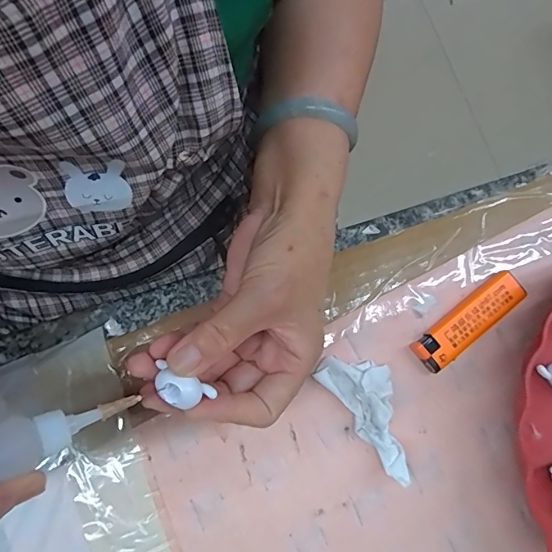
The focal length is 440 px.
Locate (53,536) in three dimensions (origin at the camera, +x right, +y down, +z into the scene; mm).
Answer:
(-131, 153, 259)

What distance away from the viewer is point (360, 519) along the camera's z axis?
0.27 meters

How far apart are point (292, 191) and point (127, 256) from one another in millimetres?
149

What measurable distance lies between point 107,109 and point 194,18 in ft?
0.18

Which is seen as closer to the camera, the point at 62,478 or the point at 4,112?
the point at 4,112

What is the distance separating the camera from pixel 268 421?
0.23 metres

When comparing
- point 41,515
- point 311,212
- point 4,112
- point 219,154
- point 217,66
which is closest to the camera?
point 4,112

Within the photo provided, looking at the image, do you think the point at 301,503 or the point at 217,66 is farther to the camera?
the point at 301,503

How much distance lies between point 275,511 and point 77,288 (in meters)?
0.21

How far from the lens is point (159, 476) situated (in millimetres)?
267

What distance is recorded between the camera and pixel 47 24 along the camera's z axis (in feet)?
0.51

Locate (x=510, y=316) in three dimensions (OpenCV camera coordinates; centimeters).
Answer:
(15.8, 2.8, 29.7)

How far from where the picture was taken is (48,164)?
0.677ft

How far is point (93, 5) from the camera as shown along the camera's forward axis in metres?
0.16

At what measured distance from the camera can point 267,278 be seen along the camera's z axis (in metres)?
0.22

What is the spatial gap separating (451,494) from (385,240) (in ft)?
0.55

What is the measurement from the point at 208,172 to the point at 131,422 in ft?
0.60

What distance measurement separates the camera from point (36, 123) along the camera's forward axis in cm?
17.5

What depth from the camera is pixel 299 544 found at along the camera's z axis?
0.26 m

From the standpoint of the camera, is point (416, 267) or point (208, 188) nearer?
point (416, 267)

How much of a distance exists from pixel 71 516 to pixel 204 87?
25.3cm

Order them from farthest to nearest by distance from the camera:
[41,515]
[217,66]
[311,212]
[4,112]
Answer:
1. [41,515]
2. [311,212]
3. [217,66]
4. [4,112]

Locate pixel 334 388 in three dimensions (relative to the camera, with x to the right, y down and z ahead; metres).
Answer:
(0.036, 0.070, 0.273)
